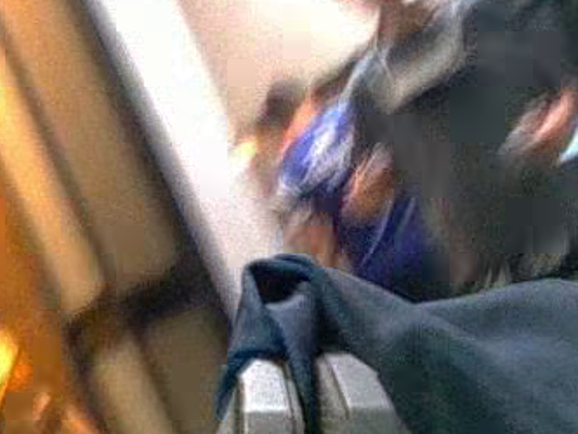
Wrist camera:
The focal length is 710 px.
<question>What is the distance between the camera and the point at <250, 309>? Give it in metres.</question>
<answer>0.109 m.</answer>
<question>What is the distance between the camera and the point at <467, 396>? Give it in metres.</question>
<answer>0.101 m.</answer>
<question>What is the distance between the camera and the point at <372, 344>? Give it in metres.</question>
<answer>0.105 m.</answer>
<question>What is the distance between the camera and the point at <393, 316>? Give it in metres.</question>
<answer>0.109 m.</answer>
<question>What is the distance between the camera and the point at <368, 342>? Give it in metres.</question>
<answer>0.105 m.</answer>
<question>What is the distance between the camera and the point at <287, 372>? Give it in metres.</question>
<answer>0.094 m.</answer>
